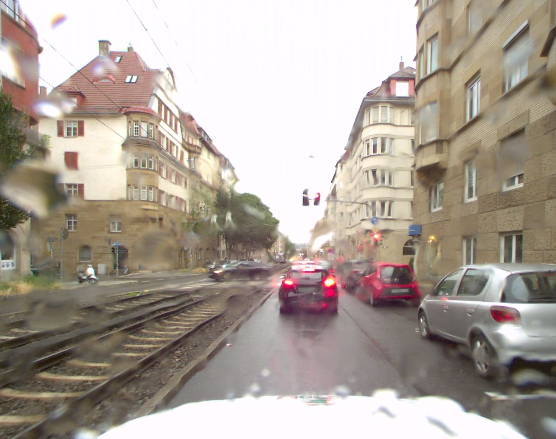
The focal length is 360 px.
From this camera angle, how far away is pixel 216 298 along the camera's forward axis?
1541 centimetres

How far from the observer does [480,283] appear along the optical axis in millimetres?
4600

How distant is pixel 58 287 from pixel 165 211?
87.0 feet

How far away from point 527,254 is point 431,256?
9.11 meters

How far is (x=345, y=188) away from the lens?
196 feet

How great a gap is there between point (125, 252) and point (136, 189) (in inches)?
350

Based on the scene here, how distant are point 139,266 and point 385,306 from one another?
33.1 m

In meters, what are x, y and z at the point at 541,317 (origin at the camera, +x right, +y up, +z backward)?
(3.18, -1.16, -4.02)

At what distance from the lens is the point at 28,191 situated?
51.7 feet

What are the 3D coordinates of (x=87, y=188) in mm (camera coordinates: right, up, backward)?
(-19608, 2983, -39217)

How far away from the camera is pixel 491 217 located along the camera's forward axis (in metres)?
12.5

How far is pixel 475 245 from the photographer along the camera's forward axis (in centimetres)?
1400

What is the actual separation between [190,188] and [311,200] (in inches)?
1220

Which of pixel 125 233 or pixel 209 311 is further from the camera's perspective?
pixel 125 233

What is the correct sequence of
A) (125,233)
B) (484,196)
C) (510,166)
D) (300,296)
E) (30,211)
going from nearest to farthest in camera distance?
1. (300,296)
2. (510,166)
3. (484,196)
4. (30,211)
5. (125,233)

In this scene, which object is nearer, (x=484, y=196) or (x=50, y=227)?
(x=484, y=196)

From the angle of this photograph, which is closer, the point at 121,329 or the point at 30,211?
the point at 121,329

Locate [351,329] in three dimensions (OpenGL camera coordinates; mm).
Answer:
(1638, -2404, -7580)

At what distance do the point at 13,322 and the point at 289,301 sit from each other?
6794mm

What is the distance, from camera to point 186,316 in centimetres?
1060

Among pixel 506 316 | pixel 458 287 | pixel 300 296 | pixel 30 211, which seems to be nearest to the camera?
pixel 506 316

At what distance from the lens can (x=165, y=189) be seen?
43.7 m

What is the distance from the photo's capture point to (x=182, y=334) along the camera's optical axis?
26.7ft
